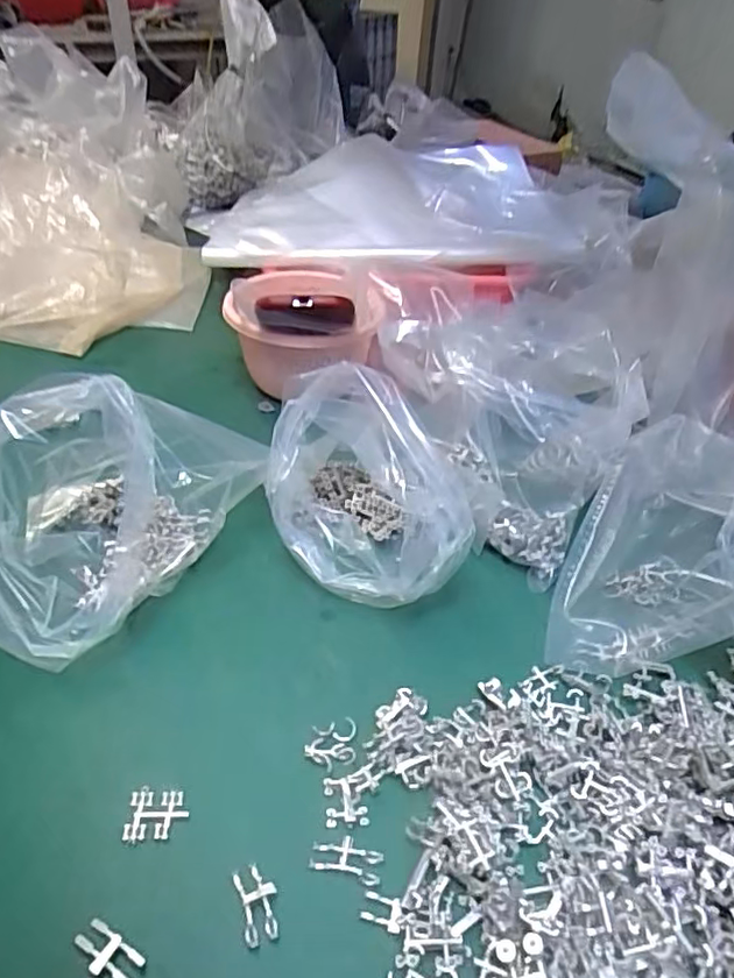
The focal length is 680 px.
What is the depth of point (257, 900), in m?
0.32
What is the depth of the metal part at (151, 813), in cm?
34.7
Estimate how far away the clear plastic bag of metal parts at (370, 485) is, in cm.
45.5
